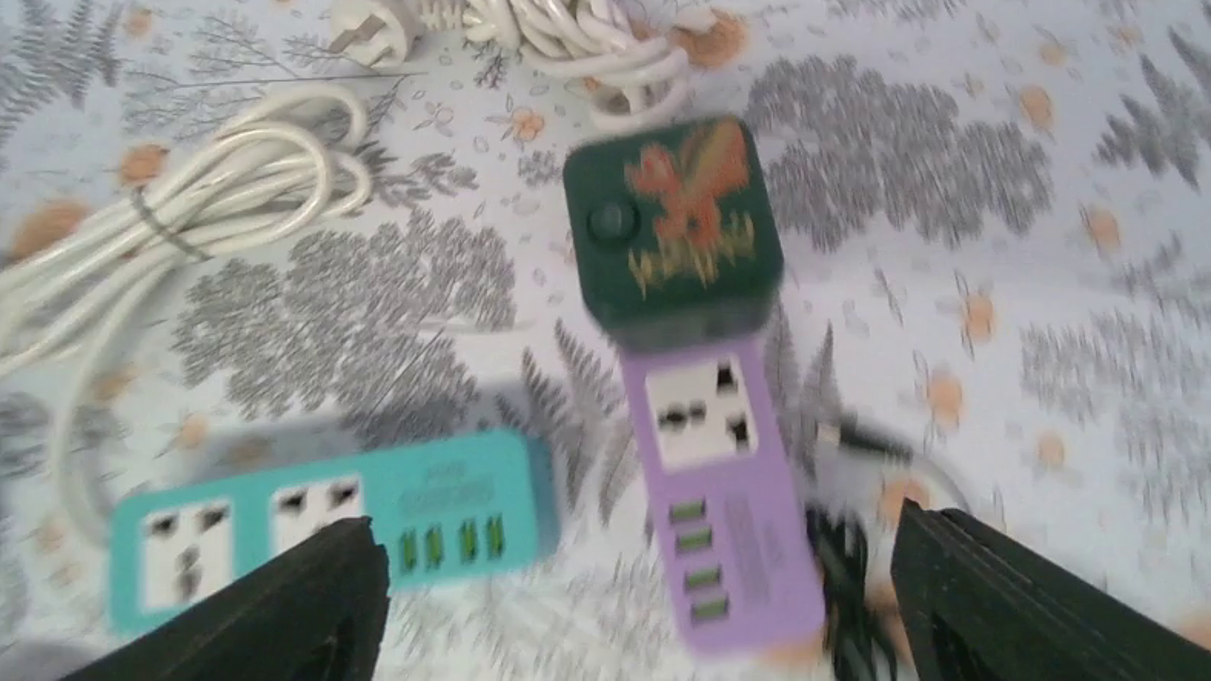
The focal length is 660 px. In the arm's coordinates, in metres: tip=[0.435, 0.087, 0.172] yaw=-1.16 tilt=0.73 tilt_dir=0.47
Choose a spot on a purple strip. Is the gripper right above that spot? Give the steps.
Purple strip: at (724, 543)
Going straight down, the gripper lands at: (683, 530)
Error right in the image ≈ 0.014 m
Error up in the image ≈ -0.004 m
Image right, in the arm's axes = (cos(yaw), sin(yaw)) = (cos(-1.16), sin(-1.16)) = (0.399, -0.917)
Image up, in the arm's axes = (-sin(yaw), cos(yaw)) = (0.917, 0.399)
Move = error right · image right + error up · image up = 0.014 · (0.399, -0.917) + (-0.004) · (0.917, 0.399) = (0.002, -0.014) m
New position = tip + move = (0.435, 0.087) + (0.002, -0.014) = (0.437, 0.073) m
Length of the move = √(0.002² + (-0.014)²) = 0.014 m
Lined up (within 0.02 m)? 0.014 < 0.02, so yes
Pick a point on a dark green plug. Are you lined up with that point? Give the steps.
Dark green plug: at (673, 228)
Going straight down, the gripper lands at: (683, 530)
Error right in the image ≈ 0.002 m
Error up in the image ≈ 0.081 m
Image right, in the arm's axes = (cos(yaw), sin(yaw)) = (cos(-1.16), sin(-1.16)) = (0.399, -0.917)
Image up, in the arm's axes = (-sin(yaw), cos(yaw)) = (0.917, 0.399)
Move = error right · image right + error up · image up = 0.002 · (0.399, -0.917) + 0.081 · (0.917, 0.399) = (0.075, 0.030) m
New position = tip + move = (0.435, 0.087) + (0.075, 0.030) = (0.510, 0.117) m
Length of the move = √(0.075² + 0.030²) = 0.081 m
Lined up (within 0.02 m)? 0.081 ≥ 0.02, so no
